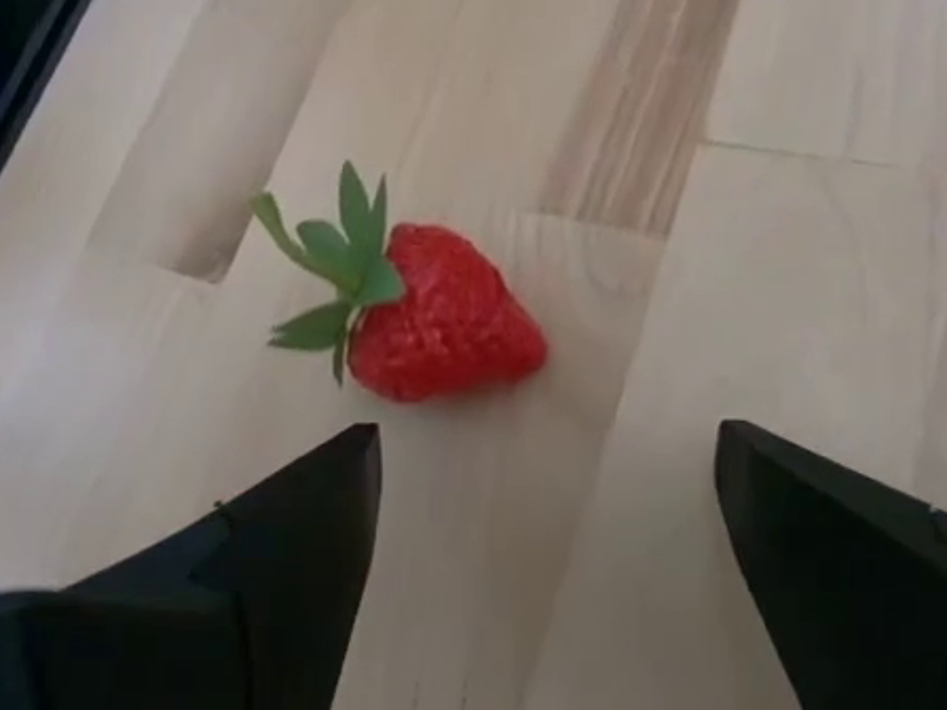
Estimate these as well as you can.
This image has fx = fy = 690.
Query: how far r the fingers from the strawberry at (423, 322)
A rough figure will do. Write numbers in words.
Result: Three centimetres.
